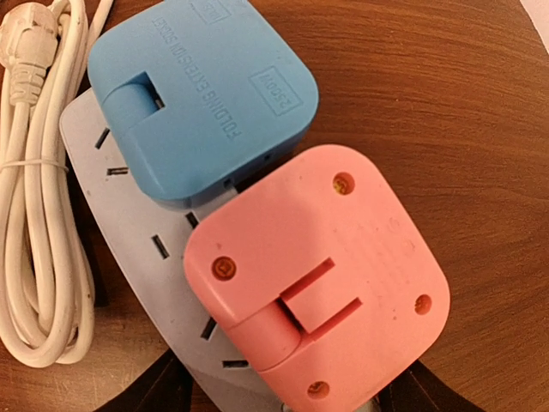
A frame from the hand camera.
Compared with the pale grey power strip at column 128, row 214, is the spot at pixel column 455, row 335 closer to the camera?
No
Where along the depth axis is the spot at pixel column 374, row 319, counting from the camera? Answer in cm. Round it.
6
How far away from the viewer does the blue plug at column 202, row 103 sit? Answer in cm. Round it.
7
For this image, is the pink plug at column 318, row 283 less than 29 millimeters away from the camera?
No
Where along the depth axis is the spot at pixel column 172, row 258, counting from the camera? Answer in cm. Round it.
8
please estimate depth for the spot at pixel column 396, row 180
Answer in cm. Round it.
12
